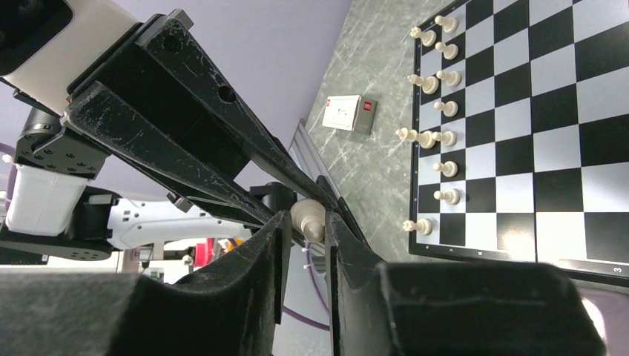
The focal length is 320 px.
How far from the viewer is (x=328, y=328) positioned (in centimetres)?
51.3

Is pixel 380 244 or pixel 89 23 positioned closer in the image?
pixel 89 23

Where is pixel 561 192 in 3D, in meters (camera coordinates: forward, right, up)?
(0.233, 0.177, -0.012)

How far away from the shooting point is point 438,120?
35.1 centimetres

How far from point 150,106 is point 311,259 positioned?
1.589 ft

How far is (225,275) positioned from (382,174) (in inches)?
15.79

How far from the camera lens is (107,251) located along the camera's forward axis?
434 mm

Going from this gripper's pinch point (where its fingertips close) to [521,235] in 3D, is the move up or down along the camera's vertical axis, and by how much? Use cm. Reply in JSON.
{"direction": "down", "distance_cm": 2.8}

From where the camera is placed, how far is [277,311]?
11.8 centimetres

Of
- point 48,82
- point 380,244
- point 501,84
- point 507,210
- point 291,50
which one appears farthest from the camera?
point 291,50

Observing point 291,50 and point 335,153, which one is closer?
point 335,153

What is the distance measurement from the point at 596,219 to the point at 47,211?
502mm

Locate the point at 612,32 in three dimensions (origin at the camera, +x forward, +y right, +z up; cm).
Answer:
(21.8, 19.9, 9.8)

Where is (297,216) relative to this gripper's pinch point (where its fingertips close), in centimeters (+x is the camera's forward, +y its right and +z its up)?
(1.6, -0.6, -0.2)

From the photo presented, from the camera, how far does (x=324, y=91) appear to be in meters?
0.668

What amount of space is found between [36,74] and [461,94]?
1.080ft

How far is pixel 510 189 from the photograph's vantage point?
267 millimetres

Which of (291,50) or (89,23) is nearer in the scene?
(89,23)

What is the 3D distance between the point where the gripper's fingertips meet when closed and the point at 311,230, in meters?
0.012

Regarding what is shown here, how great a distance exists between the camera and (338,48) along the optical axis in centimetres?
63.7

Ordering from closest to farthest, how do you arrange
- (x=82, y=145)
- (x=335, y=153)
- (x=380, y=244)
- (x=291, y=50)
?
(x=82, y=145), (x=380, y=244), (x=335, y=153), (x=291, y=50)

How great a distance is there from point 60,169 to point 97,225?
19.0 centimetres

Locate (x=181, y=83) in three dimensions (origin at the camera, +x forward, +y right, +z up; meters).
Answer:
(0.155, -0.067, 0.045)

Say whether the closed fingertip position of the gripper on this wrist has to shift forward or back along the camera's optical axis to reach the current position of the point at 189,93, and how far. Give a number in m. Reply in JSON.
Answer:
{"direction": "forward", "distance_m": 0.023}

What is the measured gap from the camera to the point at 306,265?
0.611 metres

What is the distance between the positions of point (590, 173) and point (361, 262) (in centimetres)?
22.3

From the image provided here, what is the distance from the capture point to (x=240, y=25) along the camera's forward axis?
1.963 feet
